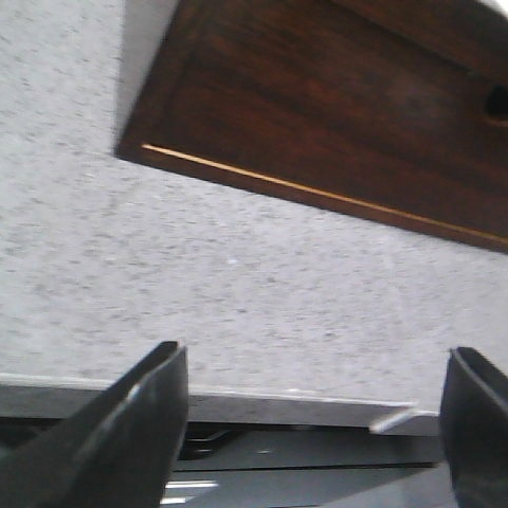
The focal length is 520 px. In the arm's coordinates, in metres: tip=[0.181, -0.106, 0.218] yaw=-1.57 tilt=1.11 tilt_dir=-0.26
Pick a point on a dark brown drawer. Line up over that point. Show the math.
Dark brown drawer: pixel (301, 101)
Spot straight below the gripper: (168, 488)
Offset right in the picture ~ 0.009 m
Offset up in the picture ~ 0.153 m
Picture right, in the arm's axes = (cos(yaw), sin(yaw)) = (cos(-1.57), sin(-1.57)) = (0.001, -1.000)
Picture up, in the arm's axes = (-sin(yaw), cos(yaw)) = (1.000, 0.001)
Move = offset right * picture right + offset up * picture up = 0.009 * (0.001, -1.000) + 0.153 * (1.000, 0.001) = (0.153, -0.009) m
New position = tip + move = (0.181, -0.106) + (0.153, -0.009) = (0.334, -0.115) m
Length of the move = sqrt(0.153**2 + (-0.009)**2) = 0.153 m
Lined up before moving (within 0.02 m)? 0.153 >= 0.02, so no
